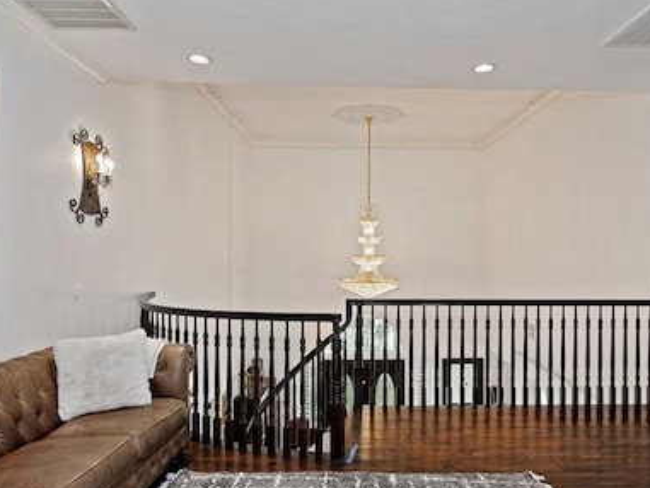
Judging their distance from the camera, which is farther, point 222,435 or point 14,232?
point 222,435

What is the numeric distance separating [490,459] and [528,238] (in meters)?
4.61

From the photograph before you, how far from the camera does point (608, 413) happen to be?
5.02m

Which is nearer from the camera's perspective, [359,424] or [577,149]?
[359,424]

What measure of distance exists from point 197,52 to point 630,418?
467 centimetres

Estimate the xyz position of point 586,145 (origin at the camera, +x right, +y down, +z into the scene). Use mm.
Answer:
(3079, -1153, 6515)

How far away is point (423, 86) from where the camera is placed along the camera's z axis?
4.84 metres

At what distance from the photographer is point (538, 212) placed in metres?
7.60

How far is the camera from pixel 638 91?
4.96m

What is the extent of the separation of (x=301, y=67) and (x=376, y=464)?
9.72 ft

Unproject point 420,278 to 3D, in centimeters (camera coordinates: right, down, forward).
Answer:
(166, 60, 972)

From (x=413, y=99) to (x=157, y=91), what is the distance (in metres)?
3.00

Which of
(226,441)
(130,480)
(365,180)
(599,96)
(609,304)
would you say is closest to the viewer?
(130,480)

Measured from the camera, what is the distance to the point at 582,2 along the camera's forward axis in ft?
10.4

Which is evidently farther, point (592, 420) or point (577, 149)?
point (577, 149)

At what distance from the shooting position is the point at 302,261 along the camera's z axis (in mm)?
9774

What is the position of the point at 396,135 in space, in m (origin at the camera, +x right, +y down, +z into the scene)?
(1.17, -1.74, 9.15)

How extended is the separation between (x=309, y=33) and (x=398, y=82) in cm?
124

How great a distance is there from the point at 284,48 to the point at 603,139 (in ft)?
13.4

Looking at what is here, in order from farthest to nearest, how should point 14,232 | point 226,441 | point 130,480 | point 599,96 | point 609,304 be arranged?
point 599,96, point 609,304, point 226,441, point 14,232, point 130,480

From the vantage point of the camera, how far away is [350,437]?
451cm

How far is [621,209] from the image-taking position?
5.99 meters

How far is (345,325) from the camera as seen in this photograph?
4823 millimetres
